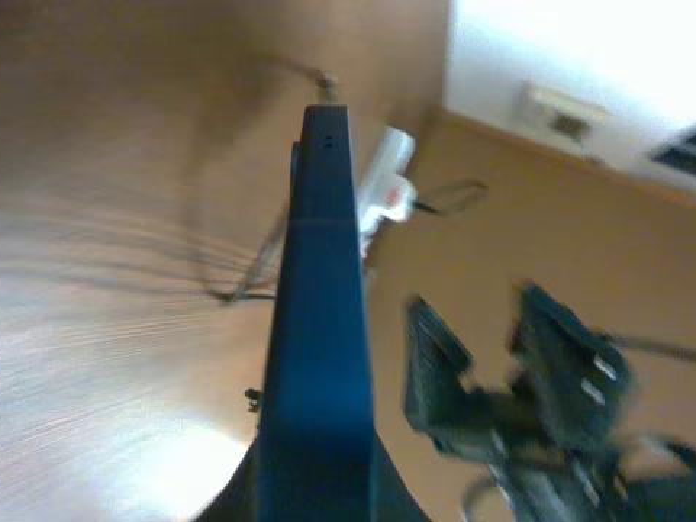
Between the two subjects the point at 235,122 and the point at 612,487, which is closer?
the point at 235,122

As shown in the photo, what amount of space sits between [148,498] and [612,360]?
346 mm

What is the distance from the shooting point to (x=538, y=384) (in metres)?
0.246

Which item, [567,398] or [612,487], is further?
[612,487]

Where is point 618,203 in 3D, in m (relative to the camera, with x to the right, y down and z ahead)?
(0.526, -0.112, 0.937)

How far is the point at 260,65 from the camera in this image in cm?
24.4

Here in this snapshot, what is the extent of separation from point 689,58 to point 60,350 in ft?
2.218

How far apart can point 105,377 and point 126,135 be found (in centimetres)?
12.8

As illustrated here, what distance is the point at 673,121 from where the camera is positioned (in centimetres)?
68.8

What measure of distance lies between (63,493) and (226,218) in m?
0.175

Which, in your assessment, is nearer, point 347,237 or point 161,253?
point 347,237

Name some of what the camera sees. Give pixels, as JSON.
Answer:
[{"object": "phone", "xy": [319, 319]}]

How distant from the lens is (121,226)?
19.6 cm

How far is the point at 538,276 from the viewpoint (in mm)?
926

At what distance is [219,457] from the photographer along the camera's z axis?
512 millimetres

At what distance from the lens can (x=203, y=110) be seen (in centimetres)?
21.6

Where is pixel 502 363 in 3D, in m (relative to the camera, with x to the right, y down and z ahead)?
(0.291, 0.194, 0.904)

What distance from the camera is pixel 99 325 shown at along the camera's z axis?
21.1 cm
